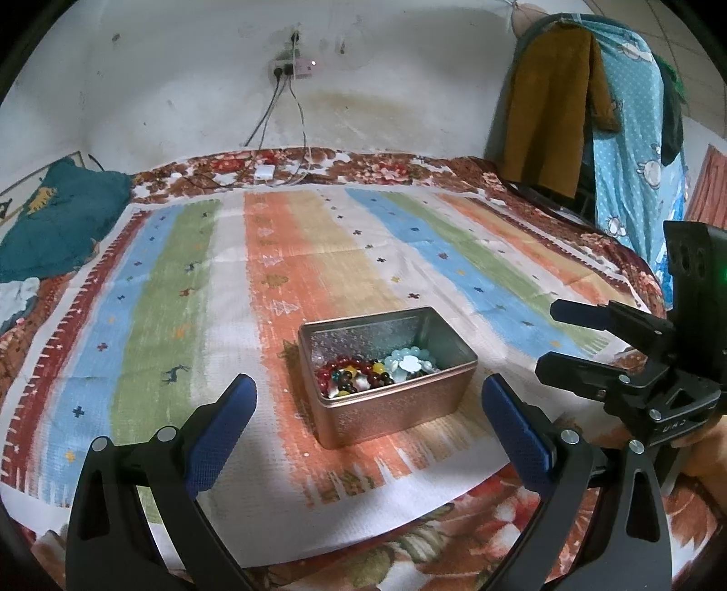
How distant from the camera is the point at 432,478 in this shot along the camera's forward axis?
19.4 centimetres

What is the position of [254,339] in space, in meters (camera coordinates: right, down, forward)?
(-0.132, 0.045, 0.304)

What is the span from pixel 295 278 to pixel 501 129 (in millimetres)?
1563

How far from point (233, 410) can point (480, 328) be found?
354mm

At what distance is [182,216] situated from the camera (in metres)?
0.581

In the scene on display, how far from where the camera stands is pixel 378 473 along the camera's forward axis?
19.6cm

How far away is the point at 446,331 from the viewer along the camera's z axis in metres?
0.266

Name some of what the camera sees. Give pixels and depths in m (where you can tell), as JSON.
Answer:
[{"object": "floral bedspread", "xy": [523, 523]}, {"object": "striped cloth", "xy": [191, 291], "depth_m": 0.358}, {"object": "rose-gold metal tin", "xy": [400, 405], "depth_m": 0.209}]

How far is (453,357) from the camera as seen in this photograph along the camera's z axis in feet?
0.836

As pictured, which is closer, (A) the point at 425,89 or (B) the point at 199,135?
(B) the point at 199,135

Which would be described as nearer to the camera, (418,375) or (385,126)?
(418,375)

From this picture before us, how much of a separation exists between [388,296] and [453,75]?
4.323 ft

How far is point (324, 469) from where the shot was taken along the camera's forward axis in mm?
193

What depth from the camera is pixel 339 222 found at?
0.622m

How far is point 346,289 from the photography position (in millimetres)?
417

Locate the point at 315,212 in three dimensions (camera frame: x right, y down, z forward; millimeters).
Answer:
(-130, -217, 657)

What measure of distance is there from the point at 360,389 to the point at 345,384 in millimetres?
15

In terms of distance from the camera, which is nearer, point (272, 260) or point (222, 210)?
point (272, 260)
